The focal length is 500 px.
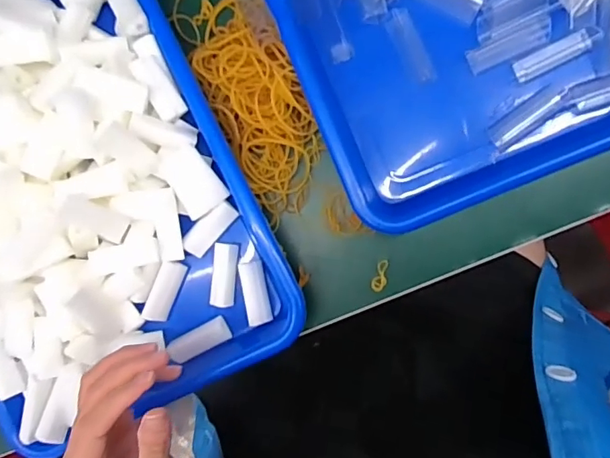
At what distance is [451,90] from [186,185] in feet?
0.66

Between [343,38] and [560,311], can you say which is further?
[560,311]

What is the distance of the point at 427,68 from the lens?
363mm

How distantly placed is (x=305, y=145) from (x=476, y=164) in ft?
0.41

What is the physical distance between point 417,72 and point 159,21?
187 mm

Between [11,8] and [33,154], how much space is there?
10.9 centimetres

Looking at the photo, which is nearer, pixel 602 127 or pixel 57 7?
pixel 602 127

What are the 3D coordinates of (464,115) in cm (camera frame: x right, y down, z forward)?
(11.5, -8.2, 36.4)

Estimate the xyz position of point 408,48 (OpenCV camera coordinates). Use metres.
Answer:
(0.074, -0.129, 0.361)

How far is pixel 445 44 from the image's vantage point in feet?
1.18

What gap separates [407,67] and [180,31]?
176 millimetres

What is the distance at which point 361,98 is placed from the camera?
36.5cm

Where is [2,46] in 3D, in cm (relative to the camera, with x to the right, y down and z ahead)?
(-21.5, -12.9, 36.1)

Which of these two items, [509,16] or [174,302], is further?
[174,302]

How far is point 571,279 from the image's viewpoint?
961 millimetres

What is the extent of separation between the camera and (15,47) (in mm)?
369

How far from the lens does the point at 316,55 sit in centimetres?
35.8

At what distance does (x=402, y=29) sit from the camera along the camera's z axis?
1.174 ft

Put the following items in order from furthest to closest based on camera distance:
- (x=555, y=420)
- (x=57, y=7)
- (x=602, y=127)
(x=57, y=7), (x=602, y=127), (x=555, y=420)

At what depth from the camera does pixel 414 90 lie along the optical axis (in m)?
0.37

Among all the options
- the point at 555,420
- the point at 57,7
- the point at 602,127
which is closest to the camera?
the point at 555,420

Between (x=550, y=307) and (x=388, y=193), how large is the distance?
0.706 ft

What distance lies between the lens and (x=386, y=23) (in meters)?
0.36
